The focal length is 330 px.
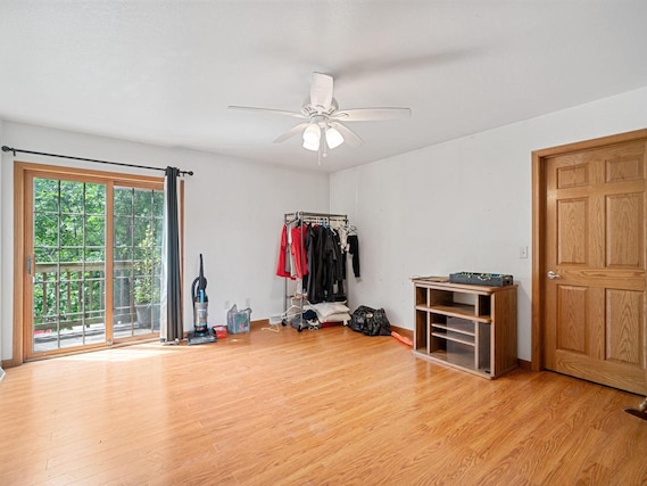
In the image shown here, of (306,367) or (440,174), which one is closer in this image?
(306,367)

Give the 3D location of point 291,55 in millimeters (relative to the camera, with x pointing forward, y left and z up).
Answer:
(2050, 199, 1179)

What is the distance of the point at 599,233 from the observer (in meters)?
2.75

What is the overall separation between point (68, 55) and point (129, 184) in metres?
2.05

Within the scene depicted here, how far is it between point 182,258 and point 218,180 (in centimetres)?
117

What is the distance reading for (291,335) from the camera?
4.39m

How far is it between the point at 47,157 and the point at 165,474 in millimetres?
3376

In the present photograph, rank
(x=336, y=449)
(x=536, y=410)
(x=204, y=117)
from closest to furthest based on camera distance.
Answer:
(x=336, y=449)
(x=536, y=410)
(x=204, y=117)

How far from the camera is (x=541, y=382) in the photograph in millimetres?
2805

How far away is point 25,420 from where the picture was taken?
2242 mm

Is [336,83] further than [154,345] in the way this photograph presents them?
No

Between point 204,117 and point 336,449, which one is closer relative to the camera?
point 336,449

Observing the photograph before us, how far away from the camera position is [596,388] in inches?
105

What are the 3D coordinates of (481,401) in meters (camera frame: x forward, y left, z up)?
(2.48, -1.21, -1.22)

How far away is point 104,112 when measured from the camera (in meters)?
3.00

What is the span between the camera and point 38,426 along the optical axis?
217 cm

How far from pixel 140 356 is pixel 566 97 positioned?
15.5ft

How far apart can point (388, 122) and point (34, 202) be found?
3730 mm

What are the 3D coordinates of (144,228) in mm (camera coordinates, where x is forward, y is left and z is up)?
(4064, 2211, 181)

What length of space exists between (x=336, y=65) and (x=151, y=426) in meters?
2.68

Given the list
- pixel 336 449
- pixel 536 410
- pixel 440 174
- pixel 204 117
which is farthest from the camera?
pixel 440 174

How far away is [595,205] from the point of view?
9.12ft

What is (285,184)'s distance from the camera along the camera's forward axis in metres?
5.13
